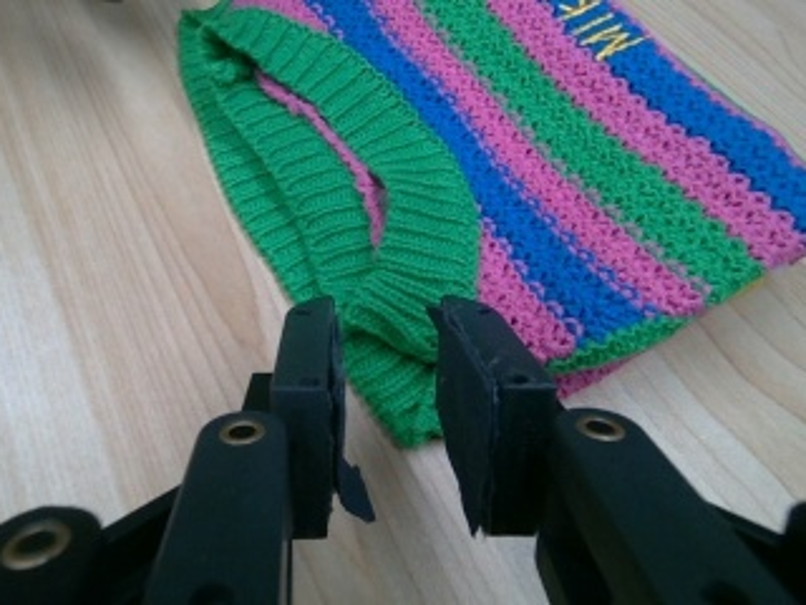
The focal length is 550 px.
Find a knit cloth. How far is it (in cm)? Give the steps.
Position in the image: (477, 149)
Endpoints: (273, 266), (654, 39)
Span in pixels = √((654 − 273)² + (266 − 39)²) = 443 px
Physical span ≈ 12.5 cm
Depth = focal length × physical span / span in pixels = 550 × 12.5 / 443 = 15.5 cm
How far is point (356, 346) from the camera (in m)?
0.116
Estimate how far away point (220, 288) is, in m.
0.140
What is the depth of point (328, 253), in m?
0.138
